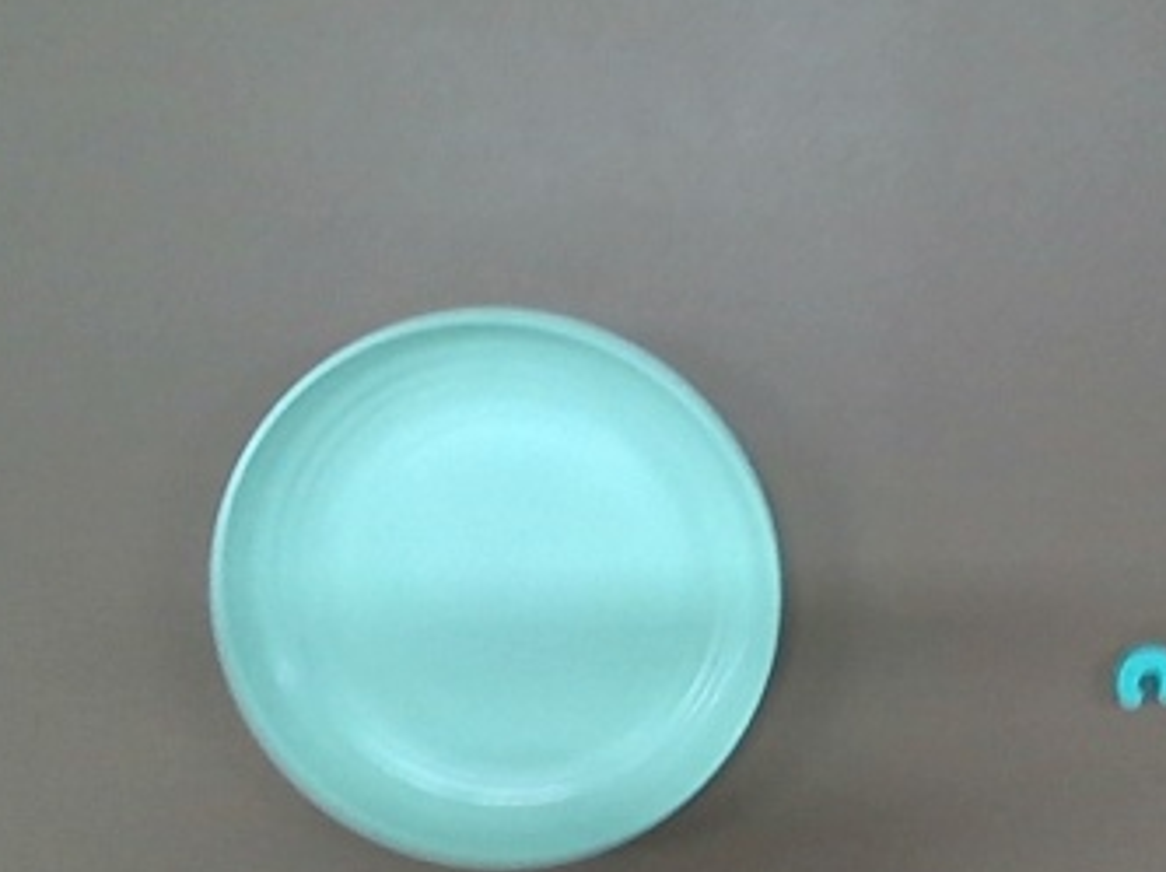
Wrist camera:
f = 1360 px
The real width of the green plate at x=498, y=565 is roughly 20 cm.
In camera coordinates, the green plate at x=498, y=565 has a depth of 49 cm.
